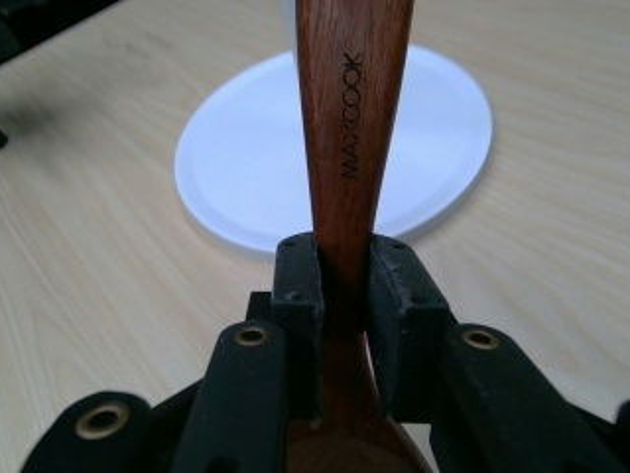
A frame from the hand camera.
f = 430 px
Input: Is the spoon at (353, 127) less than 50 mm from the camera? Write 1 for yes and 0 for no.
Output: 0
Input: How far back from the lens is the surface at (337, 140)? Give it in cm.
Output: 8.2 cm
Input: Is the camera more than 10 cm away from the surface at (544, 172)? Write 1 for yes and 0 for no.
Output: 1
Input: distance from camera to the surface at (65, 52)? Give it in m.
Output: 0.454 m
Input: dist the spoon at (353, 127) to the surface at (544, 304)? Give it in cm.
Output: 16.6 cm
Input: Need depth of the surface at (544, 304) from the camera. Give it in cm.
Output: 20.3 cm
